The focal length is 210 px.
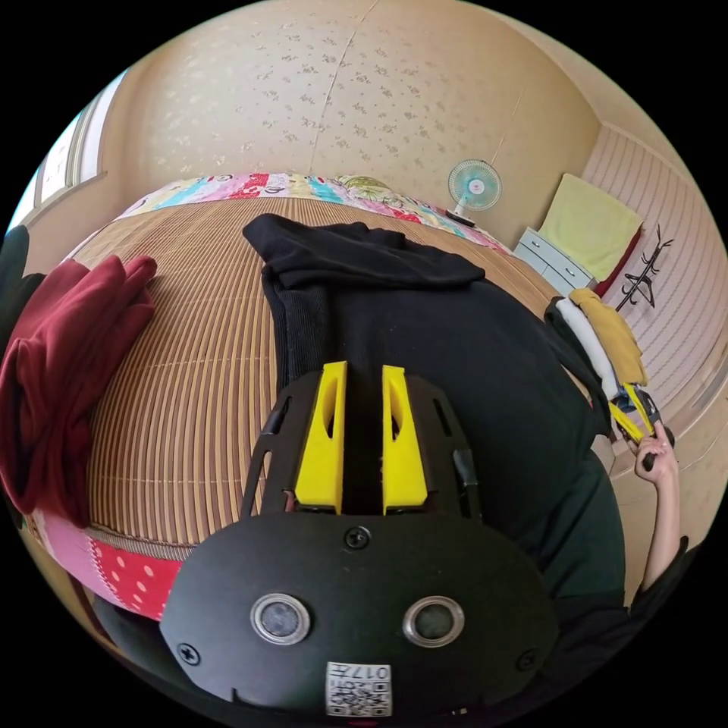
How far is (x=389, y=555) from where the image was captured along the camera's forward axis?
4.2cm

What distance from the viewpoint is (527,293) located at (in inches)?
29.74

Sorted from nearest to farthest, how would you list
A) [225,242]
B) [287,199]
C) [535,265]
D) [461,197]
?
[225,242]
[287,199]
[461,197]
[535,265]

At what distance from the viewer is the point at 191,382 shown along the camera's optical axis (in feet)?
0.565

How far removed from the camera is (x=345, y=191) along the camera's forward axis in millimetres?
1150

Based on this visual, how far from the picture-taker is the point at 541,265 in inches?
74.95

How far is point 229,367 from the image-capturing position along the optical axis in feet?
0.640

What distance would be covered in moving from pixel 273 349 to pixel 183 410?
0.379 ft

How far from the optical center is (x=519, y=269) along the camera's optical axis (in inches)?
39.73

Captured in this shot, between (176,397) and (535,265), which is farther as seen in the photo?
(535,265)

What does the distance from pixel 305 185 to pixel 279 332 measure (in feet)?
4.590

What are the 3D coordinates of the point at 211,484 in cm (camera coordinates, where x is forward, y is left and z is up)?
(12.8, 12.4, -8.9)

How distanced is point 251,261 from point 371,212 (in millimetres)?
745

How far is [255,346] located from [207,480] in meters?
0.147

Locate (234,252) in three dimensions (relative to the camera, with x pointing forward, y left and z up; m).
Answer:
(0.335, 0.262, 0.232)

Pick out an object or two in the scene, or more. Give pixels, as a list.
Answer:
- dark red garment [61,371]
- black long sleeve [432,326]
- fan [474,184]

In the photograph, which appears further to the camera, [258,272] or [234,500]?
[258,272]

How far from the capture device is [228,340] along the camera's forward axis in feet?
0.703
